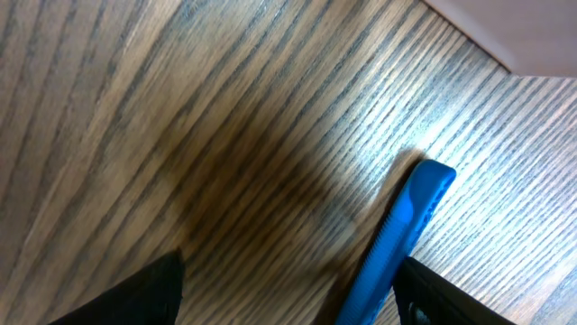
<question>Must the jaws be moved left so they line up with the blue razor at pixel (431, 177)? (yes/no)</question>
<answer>No</answer>
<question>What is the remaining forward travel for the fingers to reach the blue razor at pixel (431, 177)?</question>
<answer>0.2 inches</answer>
